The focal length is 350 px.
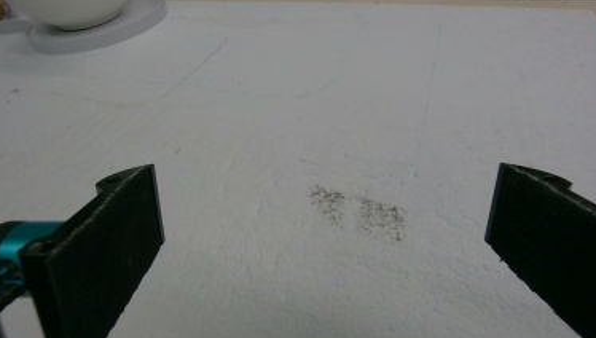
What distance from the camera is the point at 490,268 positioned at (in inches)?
5.92

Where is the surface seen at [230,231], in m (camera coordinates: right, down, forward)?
(-0.035, 0.032, 0.177)

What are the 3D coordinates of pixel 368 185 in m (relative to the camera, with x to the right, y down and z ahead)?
(0.038, 0.009, 0.190)

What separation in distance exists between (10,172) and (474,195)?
29.1 centimetres

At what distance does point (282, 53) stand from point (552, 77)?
209mm

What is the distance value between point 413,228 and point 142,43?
0.347m

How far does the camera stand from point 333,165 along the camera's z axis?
0.204 m

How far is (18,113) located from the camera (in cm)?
28.7

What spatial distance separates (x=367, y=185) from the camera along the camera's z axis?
191 mm

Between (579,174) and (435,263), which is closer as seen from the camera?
(435,263)

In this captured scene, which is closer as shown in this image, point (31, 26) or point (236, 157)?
point (236, 157)

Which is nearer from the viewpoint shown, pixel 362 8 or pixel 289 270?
pixel 289 270

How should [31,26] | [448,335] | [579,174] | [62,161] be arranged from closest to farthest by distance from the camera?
1. [448,335]
2. [579,174]
3. [62,161]
4. [31,26]

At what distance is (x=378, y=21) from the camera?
0.346 meters

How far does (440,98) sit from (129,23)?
346 mm

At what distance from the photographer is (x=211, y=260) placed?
16.6 cm

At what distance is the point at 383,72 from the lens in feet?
0.900

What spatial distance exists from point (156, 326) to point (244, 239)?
0.053m

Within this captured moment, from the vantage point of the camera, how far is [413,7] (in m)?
0.364

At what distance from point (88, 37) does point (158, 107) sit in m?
0.184

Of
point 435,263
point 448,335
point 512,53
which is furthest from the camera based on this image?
point 512,53

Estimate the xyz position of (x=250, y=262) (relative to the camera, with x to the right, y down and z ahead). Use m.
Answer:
(-0.022, 0.044, 0.163)

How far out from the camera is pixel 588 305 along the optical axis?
0.067 m
